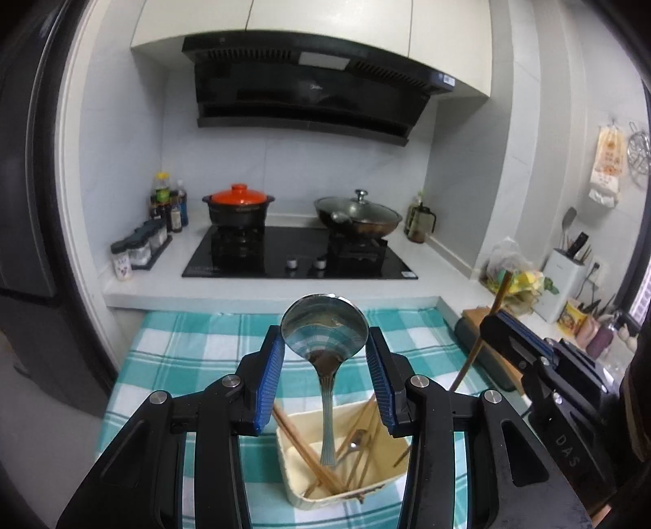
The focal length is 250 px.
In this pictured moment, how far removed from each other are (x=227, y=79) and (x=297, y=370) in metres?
0.917

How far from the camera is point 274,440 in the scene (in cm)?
35.3

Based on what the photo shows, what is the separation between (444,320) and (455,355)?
5.76 inches

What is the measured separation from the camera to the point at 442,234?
103.9 centimetres

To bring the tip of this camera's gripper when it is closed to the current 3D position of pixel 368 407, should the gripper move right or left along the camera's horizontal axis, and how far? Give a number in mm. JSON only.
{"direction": "right", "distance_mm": 65}

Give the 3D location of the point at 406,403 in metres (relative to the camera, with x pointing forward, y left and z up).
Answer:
(0.065, -0.025, -0.040)

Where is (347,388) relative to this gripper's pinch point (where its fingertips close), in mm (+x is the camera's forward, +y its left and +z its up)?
(345, -49, -209)

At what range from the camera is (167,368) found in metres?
0.432

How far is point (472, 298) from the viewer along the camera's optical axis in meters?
0.738

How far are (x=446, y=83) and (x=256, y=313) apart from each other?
37.54 inches

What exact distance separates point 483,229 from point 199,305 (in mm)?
968

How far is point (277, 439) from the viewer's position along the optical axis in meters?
0.256

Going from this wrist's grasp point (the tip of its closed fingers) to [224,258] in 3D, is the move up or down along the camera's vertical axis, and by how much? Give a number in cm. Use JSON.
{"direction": "up", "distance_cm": 7.1}

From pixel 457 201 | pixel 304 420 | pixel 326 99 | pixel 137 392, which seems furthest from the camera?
pixel 457 201

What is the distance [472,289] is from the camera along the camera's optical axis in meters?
0.801

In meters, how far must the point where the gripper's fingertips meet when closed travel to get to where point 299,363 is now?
0.429

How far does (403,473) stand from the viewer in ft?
0.729

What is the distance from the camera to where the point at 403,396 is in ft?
0.219

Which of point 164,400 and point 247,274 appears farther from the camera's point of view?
point 247,274

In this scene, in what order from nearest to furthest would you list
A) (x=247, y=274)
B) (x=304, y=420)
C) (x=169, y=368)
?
1. (x=304, y=420)
2. (x=169, y=368)
3. (x=247, y=274)

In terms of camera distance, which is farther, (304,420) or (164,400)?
(304,420)

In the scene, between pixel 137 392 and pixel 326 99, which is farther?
pixel 326 99

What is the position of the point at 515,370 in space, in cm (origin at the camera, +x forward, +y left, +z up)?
(42.7, -45.2, -23.6)

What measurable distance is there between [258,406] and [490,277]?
97.5 cm

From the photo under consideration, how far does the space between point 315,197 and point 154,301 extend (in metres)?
0.807

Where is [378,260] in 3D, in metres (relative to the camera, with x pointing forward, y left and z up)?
(0.894, -0.198, 0.034)

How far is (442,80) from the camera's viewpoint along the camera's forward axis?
59.7 cm
